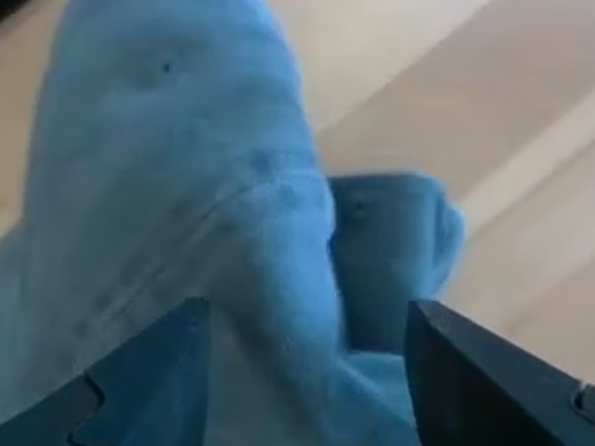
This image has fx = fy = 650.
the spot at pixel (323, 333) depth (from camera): 4.6 in
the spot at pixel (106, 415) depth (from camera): 2.6 in
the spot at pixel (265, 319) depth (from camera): 4.6 in
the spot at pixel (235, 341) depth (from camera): 4.7 in
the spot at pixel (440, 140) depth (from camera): 9.6 in
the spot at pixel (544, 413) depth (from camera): 2.8 in
